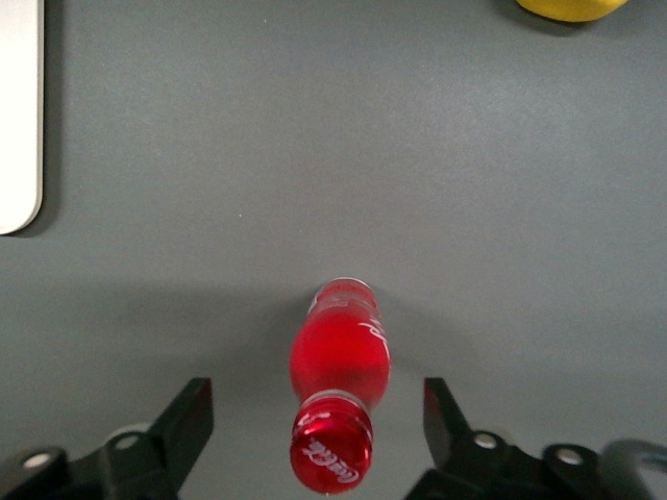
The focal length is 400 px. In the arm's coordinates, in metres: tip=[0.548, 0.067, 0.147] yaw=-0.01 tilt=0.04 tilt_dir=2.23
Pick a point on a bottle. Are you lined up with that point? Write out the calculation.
Bottle: pixel (339, 361)
Where the gripper would land: (313, 388)
Offset right in the picture ≈ 0.009 m
Offset up in the picture ≈ 0.003 m
Picture right, in the arm's axes = (cos(yaw), sin(yaw)) = (cos(-0.01), sin(-0.01)) = (1.000, -0.010)
Picture up, in the arm's axes = (-sin(yaw), cos(yaw)) = (0.010, 1.000)
Move = offset right · picture right + offset up · picture up = 0.009 · (1.000, -0.010) + 0.003 · (0.010, 1.000) = (0.009, 0.003) m
Goal = tip + move = (0.548, 0.067) + (0.009, 0.003) = (0.557, 0.070) m
Length of the move = √(0.009² + 0.003²) = 0.009 m
Lined up (within 0.02 m)? 0.009 < 0.02, so yes
